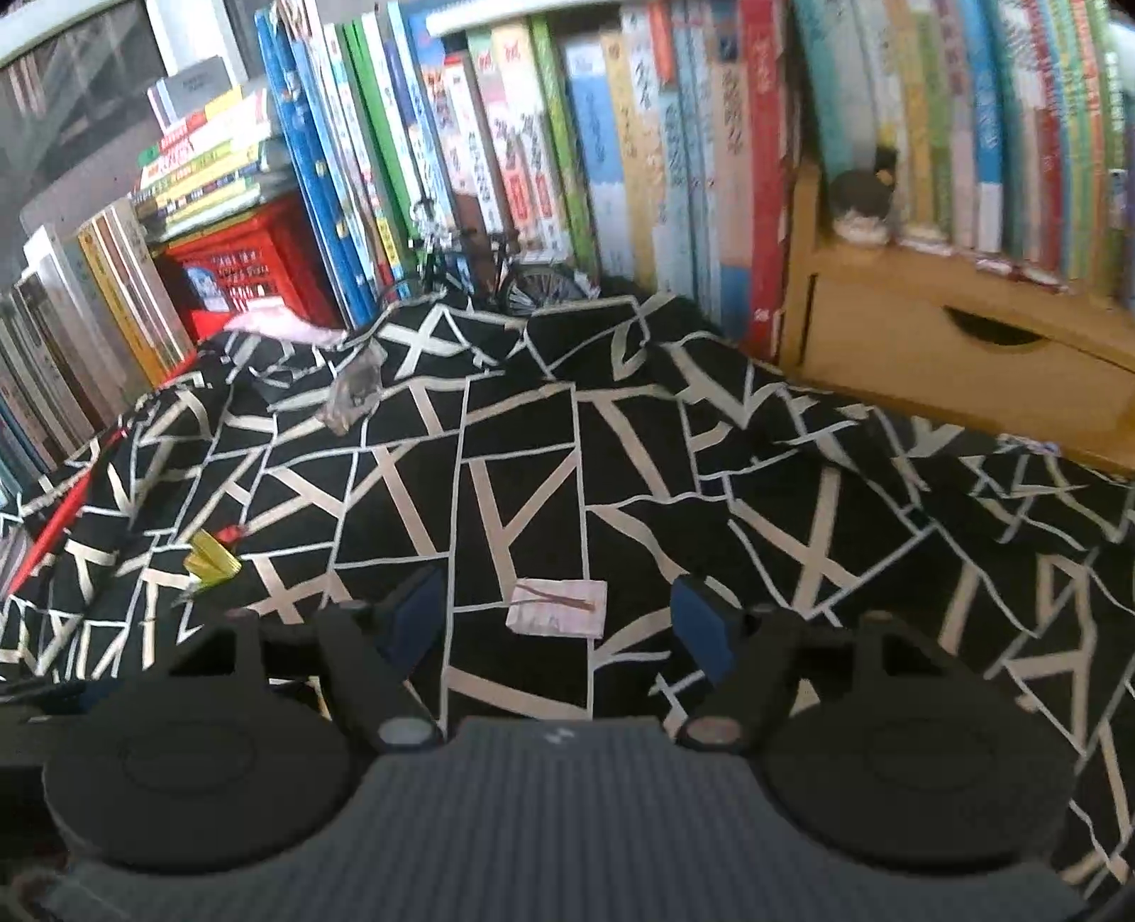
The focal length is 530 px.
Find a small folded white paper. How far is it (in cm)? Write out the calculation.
Position in the image: (559, 608)
Opposite edges: (508, 603), (605, 611)
Apparent span = sqrt((605 - 508)**2 + (611 - 603)**2) = 97 px
Physical span ~ 4.6 cm
Distance from the camera = focal length * physical span / apparent span = 530 * 4.6 / 97 = 25.1 cm
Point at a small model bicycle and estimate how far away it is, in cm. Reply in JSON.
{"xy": [490, 277], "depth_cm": 38.1}
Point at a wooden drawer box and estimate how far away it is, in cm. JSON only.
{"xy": [958, 355], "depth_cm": 23.9}
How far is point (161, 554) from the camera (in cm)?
29.9
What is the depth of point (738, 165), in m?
0.27
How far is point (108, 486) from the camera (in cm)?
29.6
